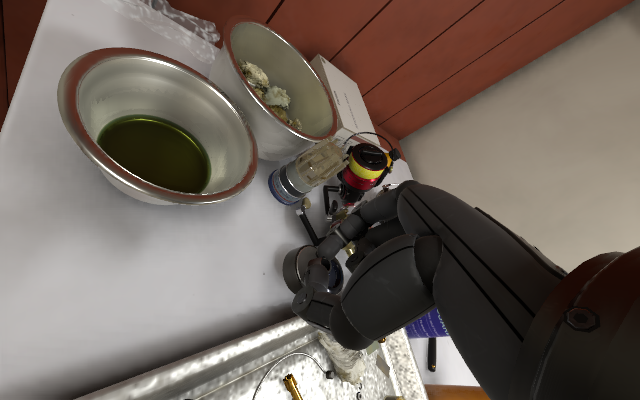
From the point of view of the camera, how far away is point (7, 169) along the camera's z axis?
14.5 centimetres

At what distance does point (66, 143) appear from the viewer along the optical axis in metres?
0.170

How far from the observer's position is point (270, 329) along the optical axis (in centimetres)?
19.2

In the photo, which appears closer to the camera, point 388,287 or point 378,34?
point 388,287

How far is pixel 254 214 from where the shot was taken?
262 millimetres

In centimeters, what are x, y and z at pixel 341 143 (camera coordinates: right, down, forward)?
(3.7, -9.6, 41.8)

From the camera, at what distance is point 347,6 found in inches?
15.55

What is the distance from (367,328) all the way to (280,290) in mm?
181

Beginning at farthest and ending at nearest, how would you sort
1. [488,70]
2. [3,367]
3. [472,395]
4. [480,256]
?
[488,70] > [472,395] > [3,367] > [480,256]

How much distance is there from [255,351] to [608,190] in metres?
0.702

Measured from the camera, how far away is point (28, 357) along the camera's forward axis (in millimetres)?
124

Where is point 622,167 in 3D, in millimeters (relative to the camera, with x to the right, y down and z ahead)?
(590, -63, 477)

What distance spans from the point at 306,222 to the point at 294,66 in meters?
0.212

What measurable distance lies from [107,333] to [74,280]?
0.037m

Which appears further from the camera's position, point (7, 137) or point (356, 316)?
point (7, 137)

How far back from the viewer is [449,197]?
0.092 m

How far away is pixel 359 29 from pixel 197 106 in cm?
35.4

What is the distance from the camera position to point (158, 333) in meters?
0.165

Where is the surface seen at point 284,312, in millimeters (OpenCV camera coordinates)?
(-35, 111, 240)

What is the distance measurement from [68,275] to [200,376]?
0.100 meters

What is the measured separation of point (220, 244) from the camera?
8.70 inches

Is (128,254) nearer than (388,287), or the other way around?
(388,287)

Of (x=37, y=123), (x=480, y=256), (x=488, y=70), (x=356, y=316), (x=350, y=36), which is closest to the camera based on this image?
(x=480, y=256)
